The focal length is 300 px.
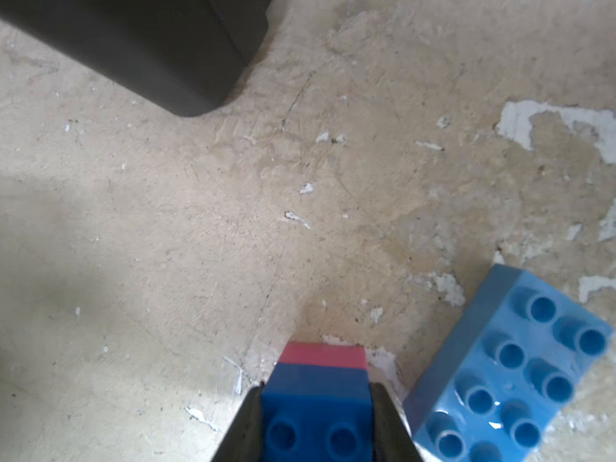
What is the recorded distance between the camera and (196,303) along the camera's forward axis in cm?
12.7

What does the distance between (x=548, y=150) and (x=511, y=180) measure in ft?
0.053

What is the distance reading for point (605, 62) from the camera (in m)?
0.106

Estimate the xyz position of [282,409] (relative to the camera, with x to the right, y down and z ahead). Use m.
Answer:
(-0.007, 0.046, 0.082)

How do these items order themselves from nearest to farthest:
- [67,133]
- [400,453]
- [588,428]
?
[400,453]
[588,428]
[67,133]

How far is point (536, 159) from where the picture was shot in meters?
0.110

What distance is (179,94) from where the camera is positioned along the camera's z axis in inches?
3.81

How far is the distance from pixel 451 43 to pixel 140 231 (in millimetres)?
143

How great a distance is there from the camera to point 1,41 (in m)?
0.136

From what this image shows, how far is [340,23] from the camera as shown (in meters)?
0.118

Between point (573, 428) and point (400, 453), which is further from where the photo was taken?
point (573, 428)

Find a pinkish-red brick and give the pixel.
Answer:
[322,356]

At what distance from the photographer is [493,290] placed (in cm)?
10.3

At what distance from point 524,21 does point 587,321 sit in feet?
0.328

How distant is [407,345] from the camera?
0.117 meters

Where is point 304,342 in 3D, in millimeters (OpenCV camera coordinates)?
(-1, 42, 121)

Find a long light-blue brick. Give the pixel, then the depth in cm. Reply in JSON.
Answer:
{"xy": [510, 391], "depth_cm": 9.7}

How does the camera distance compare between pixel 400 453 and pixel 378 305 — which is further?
pixel 378 305

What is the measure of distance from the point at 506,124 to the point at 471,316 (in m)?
0.067

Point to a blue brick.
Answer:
(315,428)
